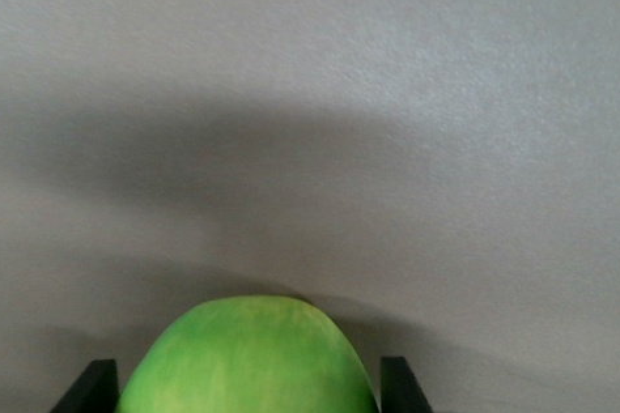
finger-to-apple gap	51 millimetres
